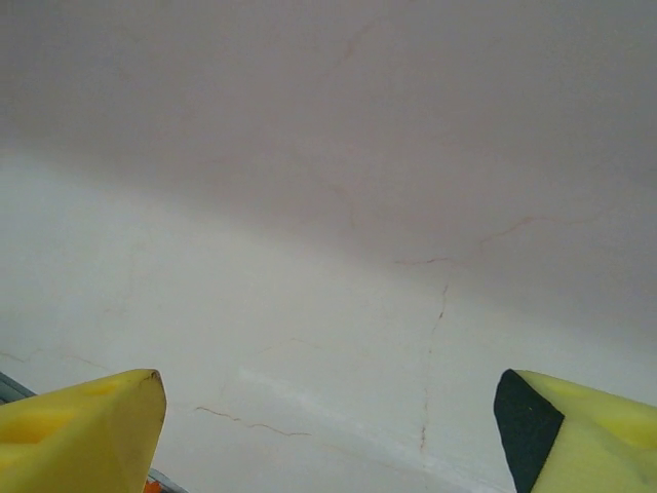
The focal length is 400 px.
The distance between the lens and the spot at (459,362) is 24.3 cm.
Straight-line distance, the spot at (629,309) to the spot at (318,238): 18.4 cm.
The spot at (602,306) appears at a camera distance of 21.8 cm.
